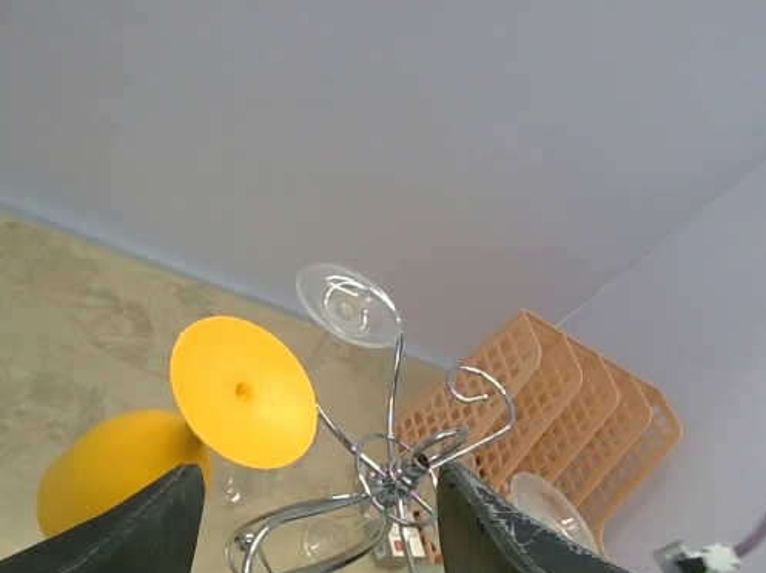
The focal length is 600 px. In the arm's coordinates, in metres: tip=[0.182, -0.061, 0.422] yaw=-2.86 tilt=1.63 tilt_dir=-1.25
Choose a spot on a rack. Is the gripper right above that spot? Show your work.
Rack: pixel (376, 482)
Spot straight below the gripper: below the picture
Gap right in the picture ≈ 0.100 m
Gap up in the picture ≈ 0.102 m
Picture right, in the arm's axes = (cos(yaw), sin(yaw)) = (cos(-2.86), sin(-2.86)) = (-0.961, -0.278)
Picture up, in the arm's axes = (-sin(yaw), cos(yaw)) = (0.278, -0.961)
Move = gap right * picture right + gap up * picture up = 0.100 * (-0.961, -0.278) + 0.102 * (0.278, -0.961) = (-0.068, -0.126) m
Goal = tip + move = (0.182, -0.061) + (-0.068, -0.126) = (0.114, -0.187) m
Length of the move = sqrt((-0.068)^2 + (-0.126)^2) = 0.143 m
Lined up (within 0.02 m)? 0.143 >= 0.02, so no
